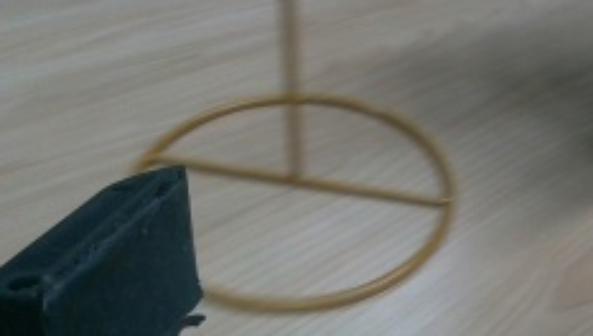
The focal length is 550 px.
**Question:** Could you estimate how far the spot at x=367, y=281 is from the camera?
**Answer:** It's roughly 23 centimetres from the lens.

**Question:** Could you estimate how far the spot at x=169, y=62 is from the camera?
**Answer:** It's roughly 39 centimetres from the lens.

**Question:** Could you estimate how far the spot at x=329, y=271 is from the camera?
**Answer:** It's roughly 24 centimetres from the lens.

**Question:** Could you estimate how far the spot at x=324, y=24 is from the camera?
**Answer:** It's roughly 43 centimetres from the lens.

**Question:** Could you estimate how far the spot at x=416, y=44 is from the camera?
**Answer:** It's roughly 40 centimetres from the lens.

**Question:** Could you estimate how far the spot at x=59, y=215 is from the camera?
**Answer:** It's roughly 27 centimetres from the lens.

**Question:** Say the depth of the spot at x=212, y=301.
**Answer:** It's about 23 centimetres away.

